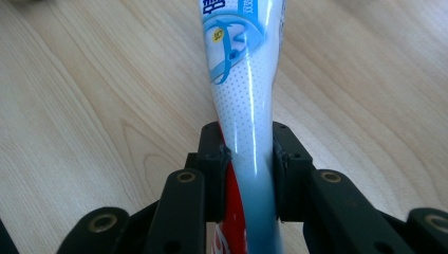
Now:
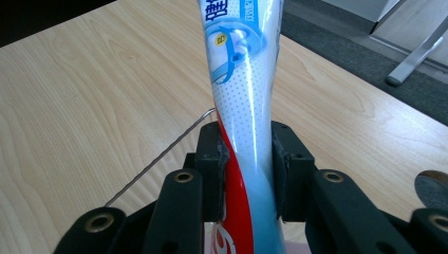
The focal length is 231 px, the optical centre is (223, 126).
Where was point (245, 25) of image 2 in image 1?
moved
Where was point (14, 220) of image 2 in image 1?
out of view
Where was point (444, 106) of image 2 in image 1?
out of view
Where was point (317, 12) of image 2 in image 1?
out of view
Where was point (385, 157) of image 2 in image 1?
out of view
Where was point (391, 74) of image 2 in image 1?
out of view
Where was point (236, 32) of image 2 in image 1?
moved
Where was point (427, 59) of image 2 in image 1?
out of view
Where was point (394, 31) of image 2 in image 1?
out of view
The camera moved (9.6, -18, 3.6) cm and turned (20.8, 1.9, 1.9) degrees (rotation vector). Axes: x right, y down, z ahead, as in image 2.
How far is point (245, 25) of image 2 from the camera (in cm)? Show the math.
Match in image 1: it moved, so can't triangulate
Estimated depth ~ 8.6 cm
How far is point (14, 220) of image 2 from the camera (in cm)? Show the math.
Match in image 1: out of view, so can't triangulate
Estimated depth ~ 21.3 cm
